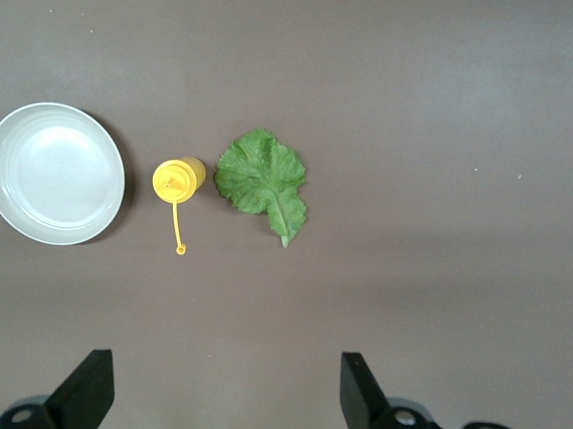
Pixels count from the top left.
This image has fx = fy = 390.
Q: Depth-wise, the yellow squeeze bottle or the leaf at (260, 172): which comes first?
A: The yellow squeeze bottle.
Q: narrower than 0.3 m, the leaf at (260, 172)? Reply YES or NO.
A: YES.
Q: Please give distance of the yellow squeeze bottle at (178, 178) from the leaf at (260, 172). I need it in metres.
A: 0.163 m.
